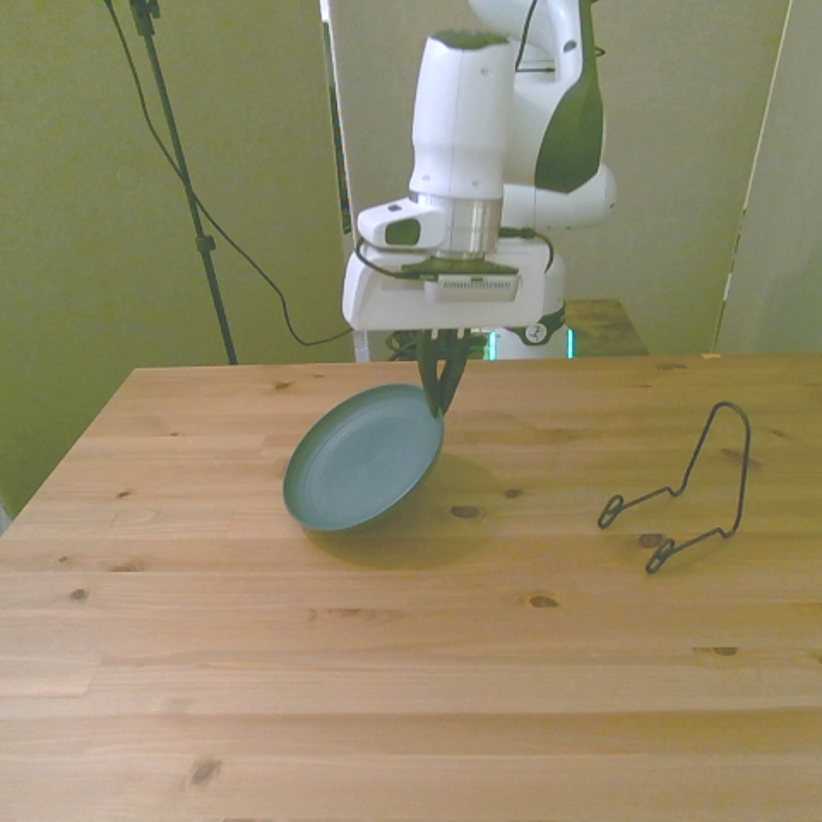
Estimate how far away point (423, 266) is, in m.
0.616
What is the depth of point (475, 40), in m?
0.546
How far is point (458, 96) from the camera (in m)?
0.546
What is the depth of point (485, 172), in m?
0.578
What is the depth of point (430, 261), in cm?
61.8
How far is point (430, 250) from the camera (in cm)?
59.5
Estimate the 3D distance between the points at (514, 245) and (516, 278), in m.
0.031
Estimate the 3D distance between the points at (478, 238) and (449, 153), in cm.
7.6
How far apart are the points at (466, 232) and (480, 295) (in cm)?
7.6
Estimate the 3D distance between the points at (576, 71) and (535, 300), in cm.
22.4
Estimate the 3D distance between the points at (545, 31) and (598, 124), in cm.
16.9
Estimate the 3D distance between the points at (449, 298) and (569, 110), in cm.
20.2
